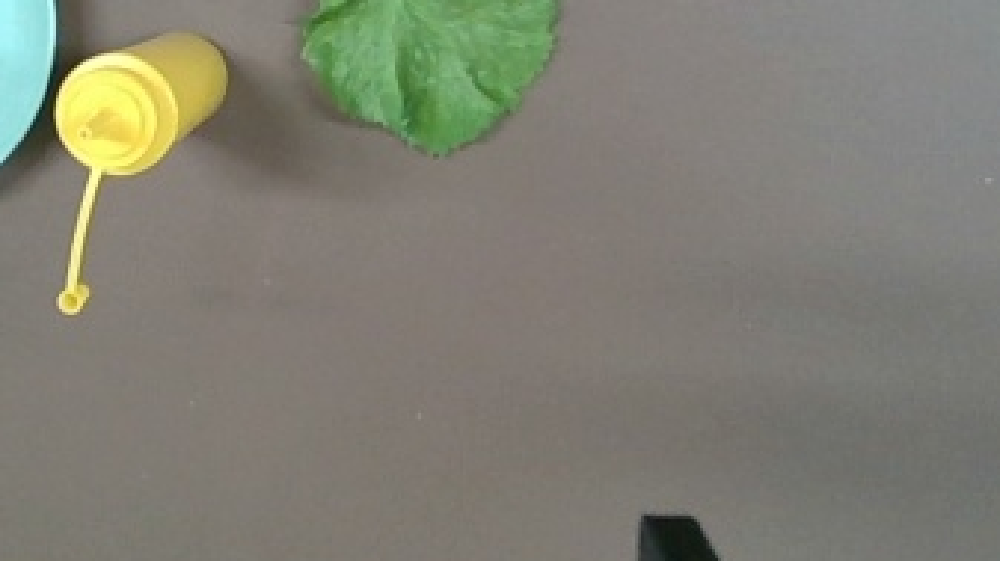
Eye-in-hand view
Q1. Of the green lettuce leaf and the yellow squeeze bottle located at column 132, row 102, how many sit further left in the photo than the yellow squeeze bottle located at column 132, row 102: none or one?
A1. None

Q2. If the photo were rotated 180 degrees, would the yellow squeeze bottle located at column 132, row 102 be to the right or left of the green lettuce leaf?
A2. Right

